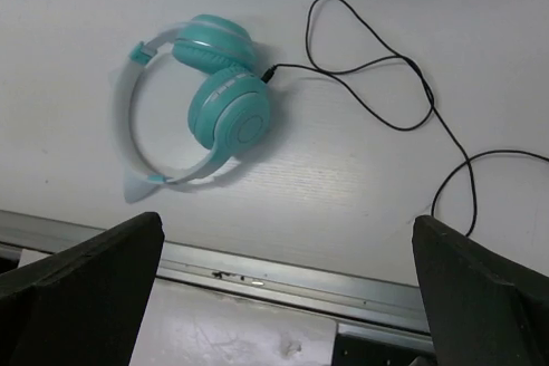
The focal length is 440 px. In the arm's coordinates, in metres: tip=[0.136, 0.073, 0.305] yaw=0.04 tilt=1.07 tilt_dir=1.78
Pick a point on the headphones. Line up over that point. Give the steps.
Headphones: pixel (229, 112)
Where the gripper would land: (389, 236)
Gap right in the image ~ -0.136 m
Gap up in the image ~ 0.116 m
Image right, in the arm's axes = (cos(yaw), sin(yaw)) = (cos(0.04), sin(0.04)) = (0.999, 0.040)
Image up, in the arm's axes = (-sin(yaw), cos(yaw)) = (-0.040, 0.999)
Move = gap right * image right + gap up * image up = -0.136 * (0.999, 0.040) + 0.116 * (-0.040, 0.999) = (-0.141, 0.110) m
New position = tip + move = (0.136, 0.073) + (-0.141, 0.110) = (-0.005, 0.183) m
Length of the move = sqrt((-0.141)**2 + 0.110**2) = 0.179 m
Lined up to begin with (within 0.02 m)? 0.179 >= 0.02, so no
